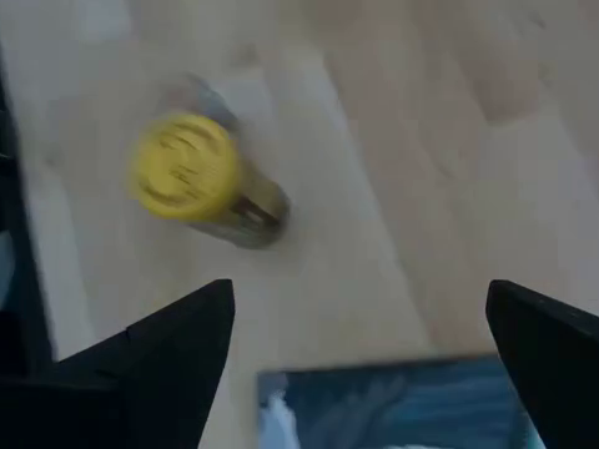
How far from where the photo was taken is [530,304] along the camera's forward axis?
8.4 centimetres

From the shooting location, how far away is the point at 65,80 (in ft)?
1.11

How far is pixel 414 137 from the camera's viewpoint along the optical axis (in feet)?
0.89

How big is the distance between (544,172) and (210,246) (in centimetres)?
22.9

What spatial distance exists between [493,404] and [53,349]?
30.0cm

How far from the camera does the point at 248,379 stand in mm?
265

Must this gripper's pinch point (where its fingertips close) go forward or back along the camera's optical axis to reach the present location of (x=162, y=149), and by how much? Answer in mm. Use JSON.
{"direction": "forward", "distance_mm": 75}

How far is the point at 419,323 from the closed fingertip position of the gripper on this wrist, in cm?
15.9

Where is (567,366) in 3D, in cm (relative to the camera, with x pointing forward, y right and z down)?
(7.2, 5.0, 2.7)

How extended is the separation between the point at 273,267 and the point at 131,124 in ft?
0.53

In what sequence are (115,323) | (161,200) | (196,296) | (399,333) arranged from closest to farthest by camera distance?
(196,296) < (161,200) < (399,333) < (115,323)

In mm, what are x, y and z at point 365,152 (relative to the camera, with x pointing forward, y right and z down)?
(277, 46, -50)

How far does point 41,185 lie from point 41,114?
0.06m

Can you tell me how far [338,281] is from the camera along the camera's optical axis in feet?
0.87

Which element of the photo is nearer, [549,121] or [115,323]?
[549,121]

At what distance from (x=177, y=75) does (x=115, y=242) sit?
0.450ft

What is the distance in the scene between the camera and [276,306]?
271 millimetres

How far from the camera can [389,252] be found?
261 millimetres

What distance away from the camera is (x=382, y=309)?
0.26m

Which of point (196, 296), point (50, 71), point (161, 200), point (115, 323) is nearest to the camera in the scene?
point (196, 296)

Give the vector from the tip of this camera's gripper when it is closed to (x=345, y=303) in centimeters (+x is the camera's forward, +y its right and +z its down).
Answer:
(15.3, 1.4, 3.3)

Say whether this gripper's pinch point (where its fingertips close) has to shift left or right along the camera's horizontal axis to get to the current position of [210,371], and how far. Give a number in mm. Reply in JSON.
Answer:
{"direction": "left", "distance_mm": 36}

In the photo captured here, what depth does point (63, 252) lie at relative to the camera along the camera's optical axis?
31.2 centimetres

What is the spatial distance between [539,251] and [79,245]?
1.058 feet

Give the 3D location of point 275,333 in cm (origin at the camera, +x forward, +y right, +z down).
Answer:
(26.7, -1.6, 7.2)

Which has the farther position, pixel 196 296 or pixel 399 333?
pixel 399 333

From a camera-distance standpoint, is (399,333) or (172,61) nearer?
(399,333)
